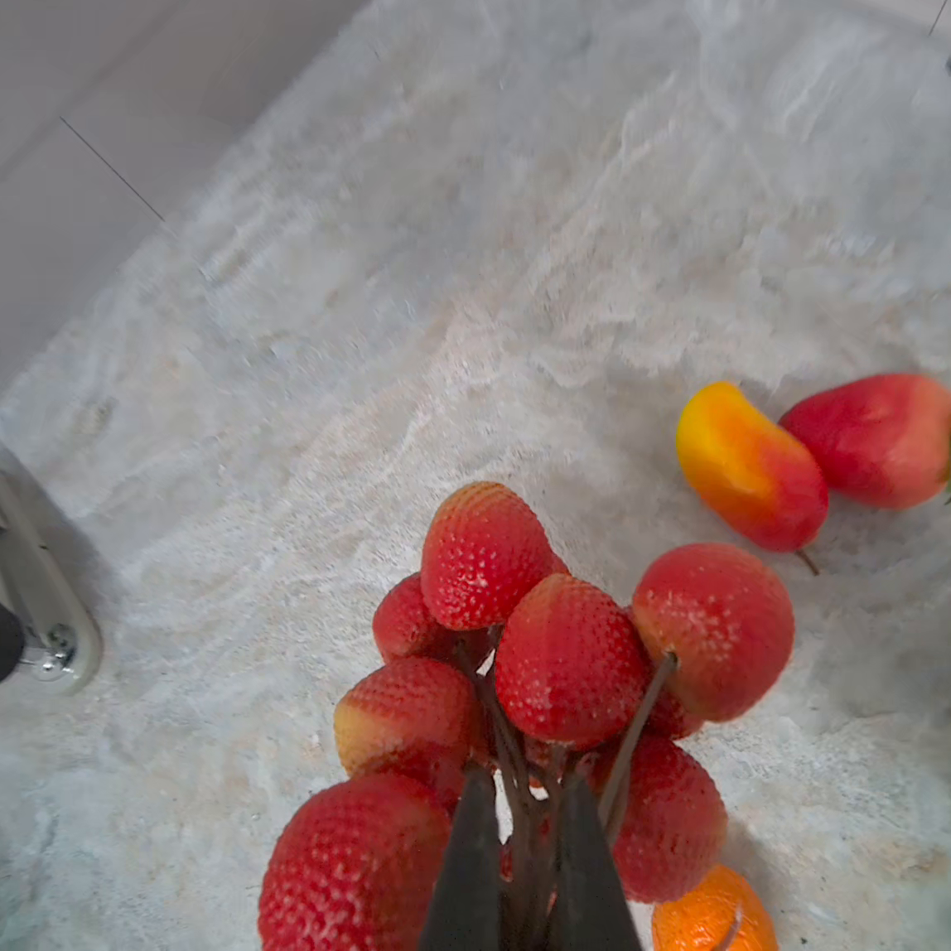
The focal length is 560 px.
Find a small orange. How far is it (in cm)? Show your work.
Pixel: (684, 918)
Opposite edges: (654, 907), (764, 907)
Apparent size = 764 - 654 = 110 px
True size ≈ 4.3 cm
Distance = focal length · true size / apparent size = 560 · 4.3 / 110 = 21.9 cm
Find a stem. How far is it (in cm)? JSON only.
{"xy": [668, 663], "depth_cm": 10.6}
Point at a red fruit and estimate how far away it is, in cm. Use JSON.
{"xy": [358, 852], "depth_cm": 8.6}
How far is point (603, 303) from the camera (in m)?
0.322
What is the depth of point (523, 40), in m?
0.390
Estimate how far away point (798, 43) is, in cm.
35.4
